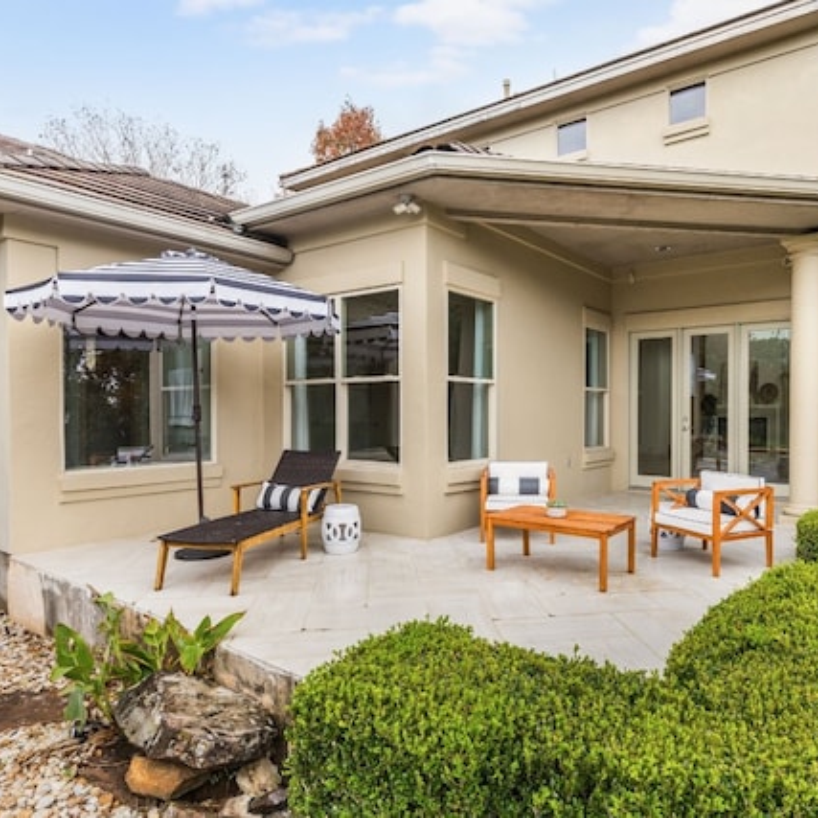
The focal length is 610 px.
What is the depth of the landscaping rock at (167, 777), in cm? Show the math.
Edge pixels: (128, 764), (206, 781)
True span: about 35.7 cm
Span in pixels = sqrt((206 - 128)^2 + (781 - 764)^2) = 80 px
Distance from the camera = focal length * true span / span in pixels = 610 * 35.7 / 80 = 272.2 cm
